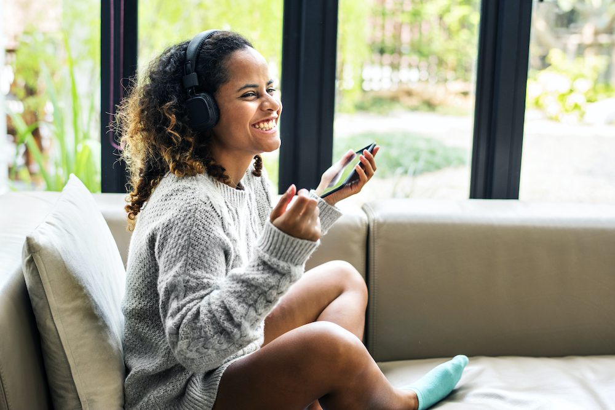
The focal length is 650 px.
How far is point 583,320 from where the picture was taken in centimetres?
192

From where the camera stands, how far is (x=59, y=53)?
2141 millimetres

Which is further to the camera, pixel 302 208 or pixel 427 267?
pixel 427 267

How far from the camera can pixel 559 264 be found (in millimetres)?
1913

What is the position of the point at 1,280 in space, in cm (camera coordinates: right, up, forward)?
(-57, -14, 121)

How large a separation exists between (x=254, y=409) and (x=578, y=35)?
181cm

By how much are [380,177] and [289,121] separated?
39 cm

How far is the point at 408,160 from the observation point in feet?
7.69

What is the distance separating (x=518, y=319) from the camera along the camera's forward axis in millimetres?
1901

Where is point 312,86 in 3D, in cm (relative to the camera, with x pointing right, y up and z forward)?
(2, 40, 221)

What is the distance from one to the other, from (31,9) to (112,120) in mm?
447

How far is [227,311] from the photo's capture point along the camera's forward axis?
1130 mm

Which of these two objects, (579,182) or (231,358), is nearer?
(231,358)

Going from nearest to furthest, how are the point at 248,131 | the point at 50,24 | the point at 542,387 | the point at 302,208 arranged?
the point at 302,208 < the point at 248,131 < the point at 542,387 < the point at 50,24

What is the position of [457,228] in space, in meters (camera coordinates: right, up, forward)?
(0.44, -0.07, 1.91)

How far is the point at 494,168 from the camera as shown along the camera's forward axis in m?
2.33

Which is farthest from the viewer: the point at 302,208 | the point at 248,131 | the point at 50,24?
the point at 50,24

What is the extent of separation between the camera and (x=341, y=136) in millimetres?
2295

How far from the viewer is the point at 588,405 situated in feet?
5.03

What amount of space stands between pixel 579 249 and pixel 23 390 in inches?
60.2

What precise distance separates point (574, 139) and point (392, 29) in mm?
780

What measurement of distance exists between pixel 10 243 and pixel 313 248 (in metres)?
0.69

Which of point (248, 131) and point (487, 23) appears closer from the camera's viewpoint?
point (248, 131)
